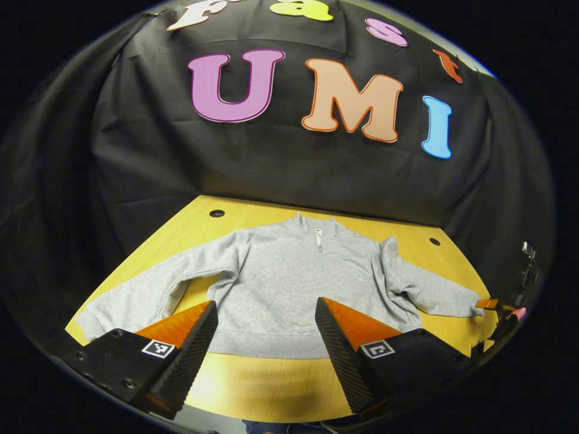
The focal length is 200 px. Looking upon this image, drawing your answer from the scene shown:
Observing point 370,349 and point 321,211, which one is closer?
point 370,349

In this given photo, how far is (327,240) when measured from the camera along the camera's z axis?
53.2cm

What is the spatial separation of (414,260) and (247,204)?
0.601 meters

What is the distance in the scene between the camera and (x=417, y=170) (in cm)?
54.5

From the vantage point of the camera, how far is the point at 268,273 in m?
0.407

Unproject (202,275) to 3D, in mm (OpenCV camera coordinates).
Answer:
(-153, 118, 303)

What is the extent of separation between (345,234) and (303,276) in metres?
0.214

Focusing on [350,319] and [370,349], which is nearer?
[370,349]

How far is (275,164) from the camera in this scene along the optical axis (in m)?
0.597

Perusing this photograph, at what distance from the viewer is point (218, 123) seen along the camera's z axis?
0.527 m

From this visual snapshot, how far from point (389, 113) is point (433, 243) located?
50.7 cm

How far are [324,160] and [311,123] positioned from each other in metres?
0.136

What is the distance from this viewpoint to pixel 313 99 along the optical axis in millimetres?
459

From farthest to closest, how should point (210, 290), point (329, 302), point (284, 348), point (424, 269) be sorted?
point (424, 269) > point (210, 290) > point (284, 348) > point (329, 302)

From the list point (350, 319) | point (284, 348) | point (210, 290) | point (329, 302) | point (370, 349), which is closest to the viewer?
point (370, 349)

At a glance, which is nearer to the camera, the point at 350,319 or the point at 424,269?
the point at 350,319

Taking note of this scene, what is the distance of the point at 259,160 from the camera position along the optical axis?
1.949 feet

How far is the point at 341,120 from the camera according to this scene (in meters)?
0.488

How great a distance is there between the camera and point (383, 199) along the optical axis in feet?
2.047

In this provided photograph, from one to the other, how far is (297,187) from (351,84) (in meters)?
0.425

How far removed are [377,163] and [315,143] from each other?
212mm

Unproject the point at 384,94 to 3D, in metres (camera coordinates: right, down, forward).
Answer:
(0.299, -0.414, 0.417)

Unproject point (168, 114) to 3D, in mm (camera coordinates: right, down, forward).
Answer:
(-411, -418, 491)
